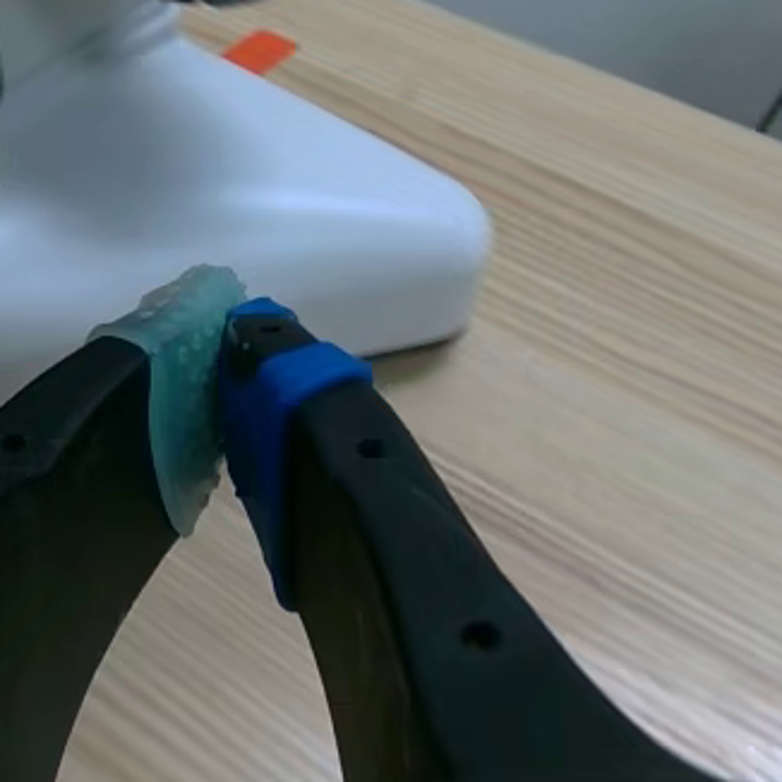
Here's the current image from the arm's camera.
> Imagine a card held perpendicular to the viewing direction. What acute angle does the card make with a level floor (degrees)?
40
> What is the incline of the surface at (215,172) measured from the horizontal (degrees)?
11
